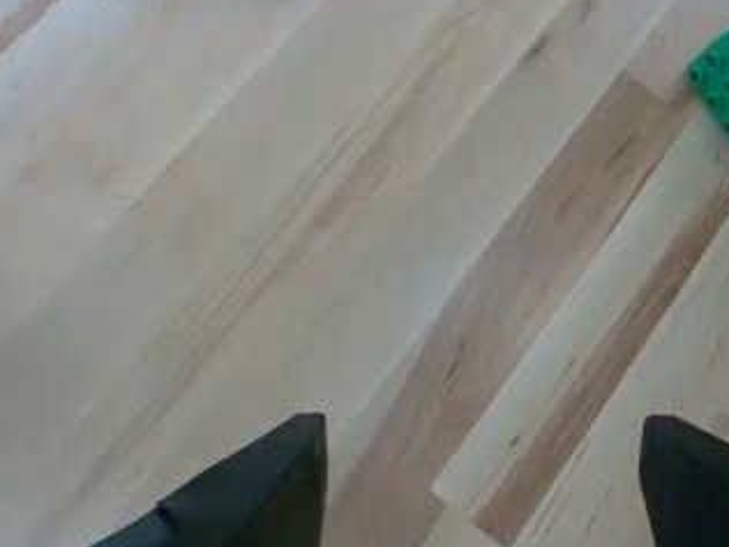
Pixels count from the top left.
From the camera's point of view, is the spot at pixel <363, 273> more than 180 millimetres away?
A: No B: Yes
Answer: B: Yes
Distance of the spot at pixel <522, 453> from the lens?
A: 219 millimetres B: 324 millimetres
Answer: B: 324 millimetres
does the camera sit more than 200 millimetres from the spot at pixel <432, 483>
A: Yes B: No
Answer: A: Yes
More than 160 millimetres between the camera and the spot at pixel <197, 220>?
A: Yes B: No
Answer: A: Yes
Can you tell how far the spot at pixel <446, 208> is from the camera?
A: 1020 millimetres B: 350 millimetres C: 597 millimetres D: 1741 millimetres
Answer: B: 350 millimetres
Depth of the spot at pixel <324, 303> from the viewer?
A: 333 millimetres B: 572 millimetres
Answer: A: 333 millimetres
